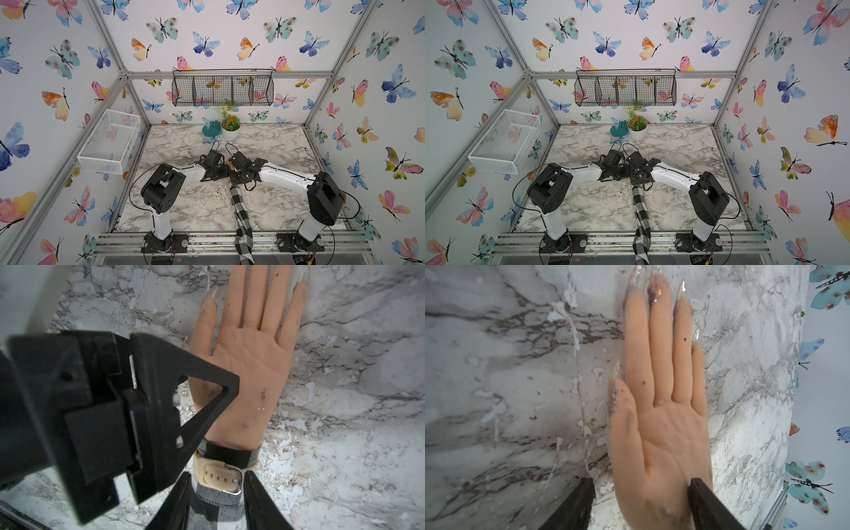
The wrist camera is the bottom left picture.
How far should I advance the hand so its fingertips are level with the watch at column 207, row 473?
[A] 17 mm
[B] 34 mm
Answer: A
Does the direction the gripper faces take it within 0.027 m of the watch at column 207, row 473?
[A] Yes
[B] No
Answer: A
